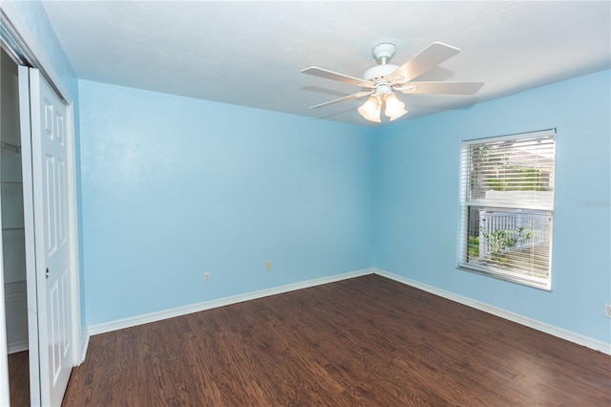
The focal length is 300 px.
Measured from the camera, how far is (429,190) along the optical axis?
13.2 ft

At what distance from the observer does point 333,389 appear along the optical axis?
210cm

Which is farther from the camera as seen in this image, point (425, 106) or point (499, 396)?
point (425, 106)

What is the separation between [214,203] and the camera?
3412mm

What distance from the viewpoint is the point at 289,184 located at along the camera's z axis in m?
3.98

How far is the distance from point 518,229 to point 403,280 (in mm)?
1693

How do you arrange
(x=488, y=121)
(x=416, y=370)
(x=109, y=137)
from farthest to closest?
(x=488, y=121)
(x=109, y=137)
(x=416, y=370)

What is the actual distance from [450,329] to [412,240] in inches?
57.9

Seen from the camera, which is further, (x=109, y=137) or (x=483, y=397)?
(x=109, y=137)

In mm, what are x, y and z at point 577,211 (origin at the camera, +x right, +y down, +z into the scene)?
(2475, 74, 2707)

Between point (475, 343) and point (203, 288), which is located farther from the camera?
point (203, 288)

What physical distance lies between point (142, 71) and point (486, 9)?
2512 millimetres

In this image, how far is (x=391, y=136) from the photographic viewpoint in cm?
454

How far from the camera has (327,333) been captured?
2889mm

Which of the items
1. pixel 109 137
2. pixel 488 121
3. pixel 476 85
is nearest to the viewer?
pixel 476 85

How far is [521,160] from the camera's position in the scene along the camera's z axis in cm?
313

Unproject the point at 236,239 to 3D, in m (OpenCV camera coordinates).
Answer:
(-0.83, 0.43, 3.58)

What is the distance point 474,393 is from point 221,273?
8.68ft

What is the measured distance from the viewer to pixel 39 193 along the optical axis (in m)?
1.57

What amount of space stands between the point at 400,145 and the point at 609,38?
8.27ft

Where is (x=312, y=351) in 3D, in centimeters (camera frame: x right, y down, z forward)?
(6, 128, 258)

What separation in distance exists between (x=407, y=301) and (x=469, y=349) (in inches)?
43.1

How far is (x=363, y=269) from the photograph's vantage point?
477 centimetres
